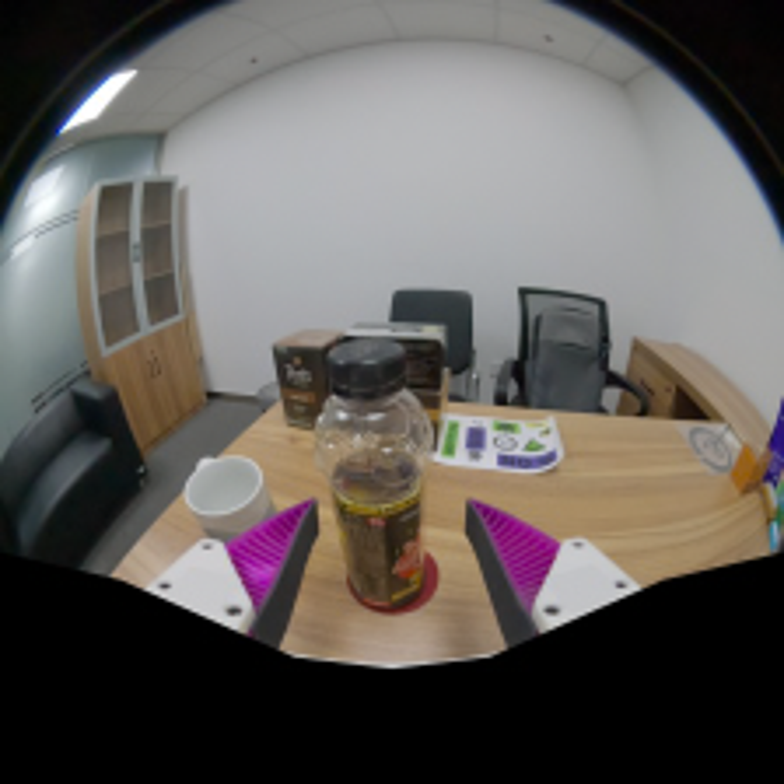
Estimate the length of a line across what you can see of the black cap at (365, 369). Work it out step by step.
True span ≈ 3.4 cm
Edges: (330, 369), (404, 369)
Apparent span = 404 − 330 = 74 px
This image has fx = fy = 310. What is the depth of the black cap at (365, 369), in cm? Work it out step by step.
Depth = focal length × true span / apparent span = 310 × 3.4 / 74 = 14.2 cm
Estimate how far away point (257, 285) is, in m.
1.749
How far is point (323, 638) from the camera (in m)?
0.195
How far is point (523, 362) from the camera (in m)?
1.194
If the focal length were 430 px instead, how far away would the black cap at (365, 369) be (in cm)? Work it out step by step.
Depth = focal length × true span / apparent span = 430 × 3.4 / 74 = 19.8 cm
